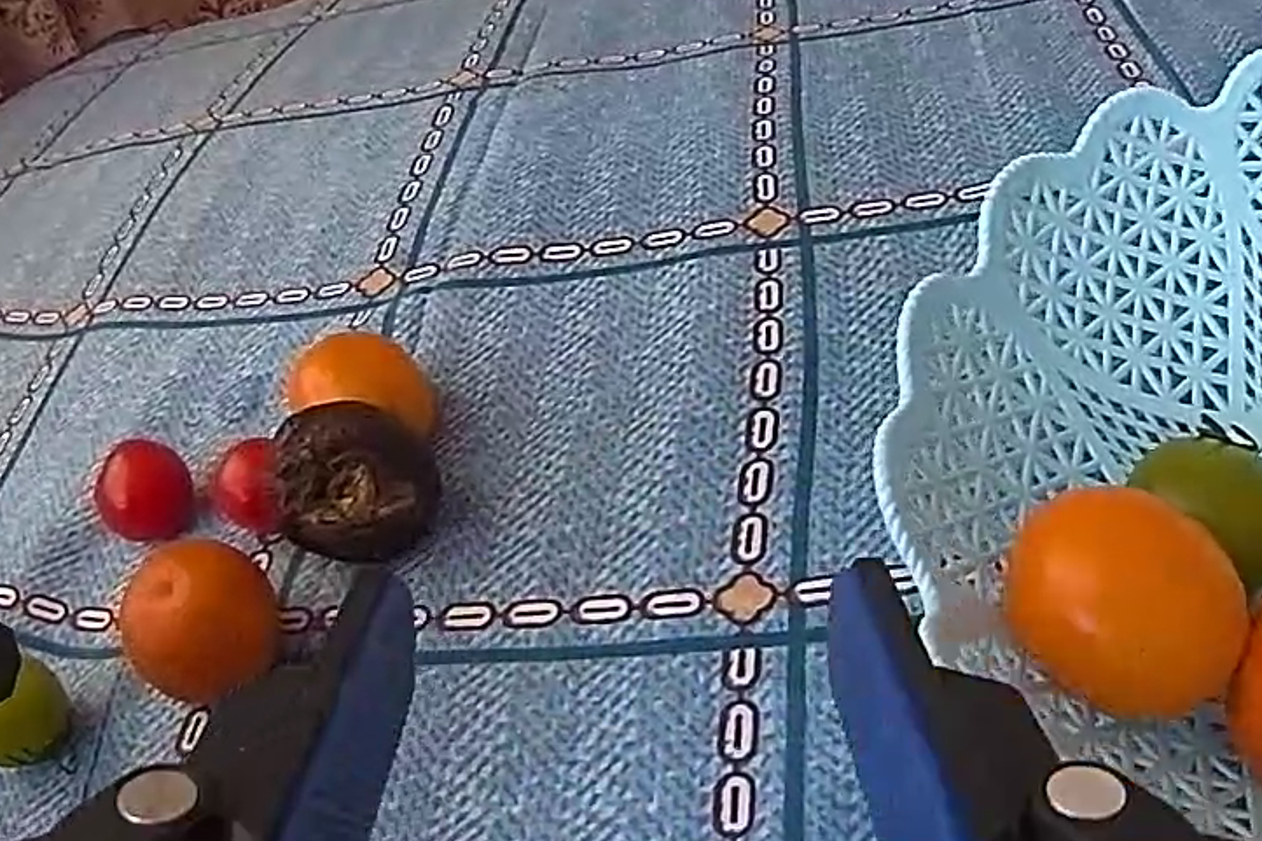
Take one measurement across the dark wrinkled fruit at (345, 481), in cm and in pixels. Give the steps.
Actual size ~ 3.9 cm
Edges: (275, 481), (439, 481)
Apparent size = 439 - 275 = 164 px
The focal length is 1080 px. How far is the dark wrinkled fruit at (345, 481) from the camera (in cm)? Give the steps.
Depth = focal length * actual size / apparent size = 1080 * 3.9 / 164 = 25.7 cm
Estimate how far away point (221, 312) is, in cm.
35.4
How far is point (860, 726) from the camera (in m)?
0.103
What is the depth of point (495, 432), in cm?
28.3
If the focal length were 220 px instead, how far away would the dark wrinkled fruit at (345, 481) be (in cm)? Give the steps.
Depth = focal length * actual size / apparent size = 220 * 3.9 / 164 = 5.2 cm
